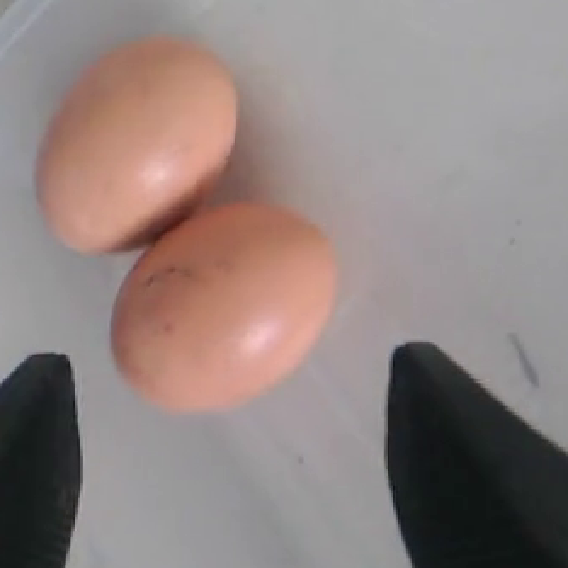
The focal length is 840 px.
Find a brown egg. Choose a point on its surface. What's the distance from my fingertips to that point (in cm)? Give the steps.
Where the fingertips would meet: at (231, 413), depth ≈ 12.0 cm
Brown egg: at (225, 305), depth ≈ 17.3 cm
Forward = object depth - fingertip depth = 17.3 - 12.0 = 5.3 cm
Right of the fingertips ≈ -0.1 cm
Down from the fingertips ≈ -0.7 cm
Total distance = √(forward² + right² + down²) = √(5.3² + (-0.1)² + (-0.7)²) = 5.3 cm
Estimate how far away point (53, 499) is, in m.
0.104
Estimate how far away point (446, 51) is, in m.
0.201
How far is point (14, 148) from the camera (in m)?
0.250
